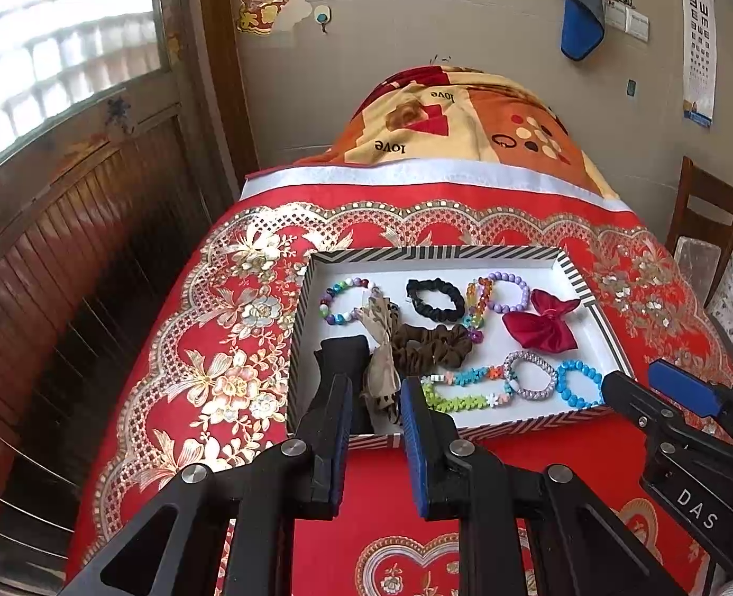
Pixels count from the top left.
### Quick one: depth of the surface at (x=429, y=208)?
The surface at (x=429, y=208) sits about 45.4 cm away.

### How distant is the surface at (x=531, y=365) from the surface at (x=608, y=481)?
About 14.7 cm, straight-line.

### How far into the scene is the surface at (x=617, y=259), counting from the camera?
Roughly 41.2 cm from the viewpoint.

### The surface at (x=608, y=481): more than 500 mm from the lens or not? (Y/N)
N

